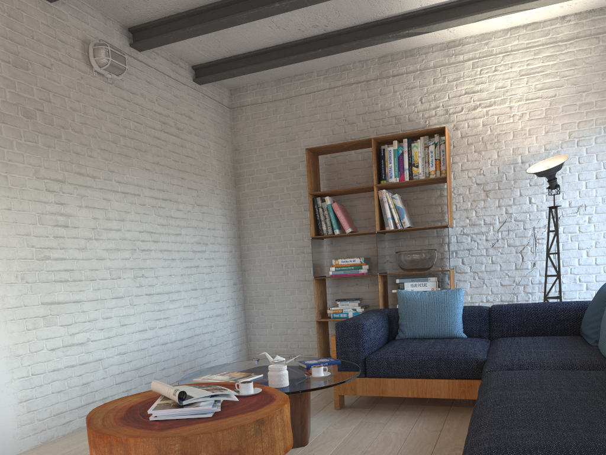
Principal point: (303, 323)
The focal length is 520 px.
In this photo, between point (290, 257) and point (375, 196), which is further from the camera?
point (290, 257)

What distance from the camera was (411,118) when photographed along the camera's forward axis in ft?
16.4

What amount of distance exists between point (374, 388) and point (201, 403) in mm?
1725

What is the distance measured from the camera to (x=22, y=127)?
3243mm

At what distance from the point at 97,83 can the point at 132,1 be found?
64cm

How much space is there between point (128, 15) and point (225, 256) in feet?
7.61

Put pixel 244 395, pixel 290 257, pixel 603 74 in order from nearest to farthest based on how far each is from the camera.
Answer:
pixel 244 395 < pixel 603 74 < pixel 290 257

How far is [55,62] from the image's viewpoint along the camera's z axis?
349 cm

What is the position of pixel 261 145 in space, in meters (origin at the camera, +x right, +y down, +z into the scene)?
(-0.45, -1.93, 5.60)

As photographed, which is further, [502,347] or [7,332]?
[502,347]

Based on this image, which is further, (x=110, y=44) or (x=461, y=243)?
(x=461, y=243)

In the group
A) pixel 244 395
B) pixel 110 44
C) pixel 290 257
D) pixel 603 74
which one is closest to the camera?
pixel 244 395

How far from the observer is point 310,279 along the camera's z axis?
18.3 feet

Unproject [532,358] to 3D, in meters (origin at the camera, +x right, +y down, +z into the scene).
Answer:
(1.31, 0.20, 2.94)

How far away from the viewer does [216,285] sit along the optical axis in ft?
17.5

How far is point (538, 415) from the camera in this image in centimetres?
188

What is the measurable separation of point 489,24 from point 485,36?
0.16 meters

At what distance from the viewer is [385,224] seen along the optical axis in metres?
4.89

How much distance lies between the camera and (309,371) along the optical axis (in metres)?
2.95

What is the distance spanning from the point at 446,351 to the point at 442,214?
6.61 feet

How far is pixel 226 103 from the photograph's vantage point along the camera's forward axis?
5596mm

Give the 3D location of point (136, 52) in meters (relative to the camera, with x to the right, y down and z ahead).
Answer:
(-1.37, -2.24, 4.26)

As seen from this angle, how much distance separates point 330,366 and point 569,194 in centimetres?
295
